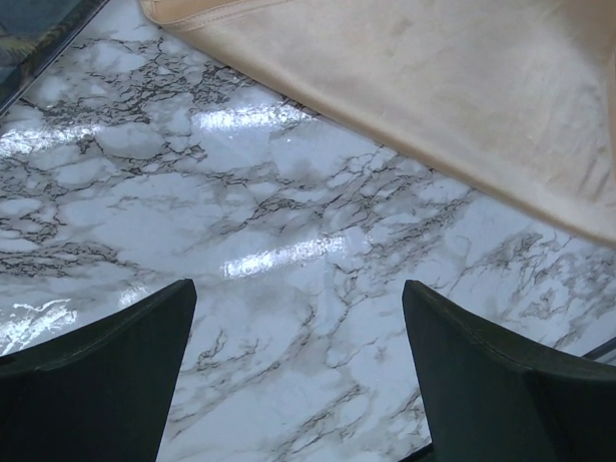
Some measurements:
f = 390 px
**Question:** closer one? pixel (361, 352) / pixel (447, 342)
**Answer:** pixel (447, 342)

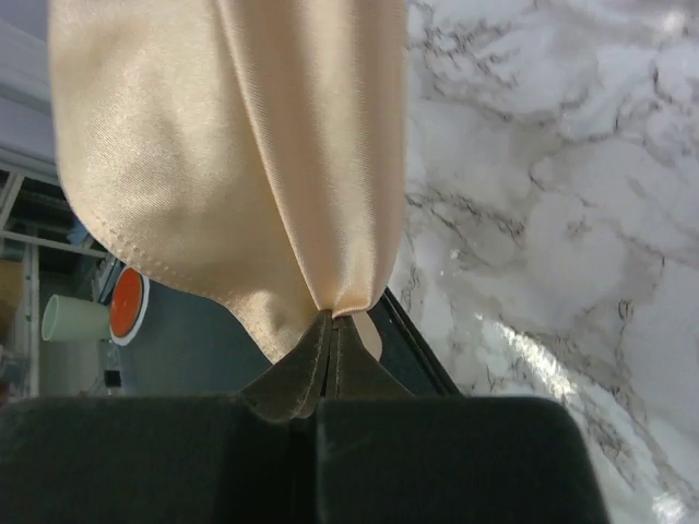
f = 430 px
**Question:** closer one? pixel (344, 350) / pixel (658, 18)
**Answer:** pixel (344, 350)

